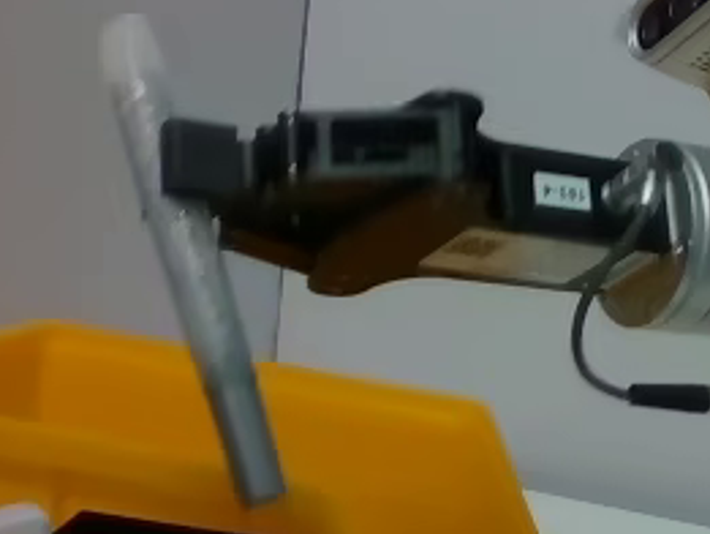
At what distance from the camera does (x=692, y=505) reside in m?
0.932

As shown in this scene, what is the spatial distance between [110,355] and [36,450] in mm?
138

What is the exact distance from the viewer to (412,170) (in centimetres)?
40.8

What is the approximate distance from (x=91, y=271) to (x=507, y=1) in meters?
0.292

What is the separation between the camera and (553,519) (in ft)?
2.883

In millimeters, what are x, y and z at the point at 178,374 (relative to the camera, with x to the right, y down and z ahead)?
(-65, 40, 624)

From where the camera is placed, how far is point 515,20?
93.9 centimetres

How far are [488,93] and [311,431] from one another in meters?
0.391

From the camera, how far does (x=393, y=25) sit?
3.161ft

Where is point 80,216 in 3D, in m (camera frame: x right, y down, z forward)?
(-0.127, -0.023, 0.793)

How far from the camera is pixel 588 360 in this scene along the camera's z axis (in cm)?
94.5

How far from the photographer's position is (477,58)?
94.9cm

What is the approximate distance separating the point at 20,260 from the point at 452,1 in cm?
31.9

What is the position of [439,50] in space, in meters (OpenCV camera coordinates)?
(0.048, -0.124, 0.955)

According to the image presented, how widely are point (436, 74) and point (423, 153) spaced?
0.556 metres

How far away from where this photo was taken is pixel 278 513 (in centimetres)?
46.7

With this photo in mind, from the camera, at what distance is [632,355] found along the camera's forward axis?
93.6cm
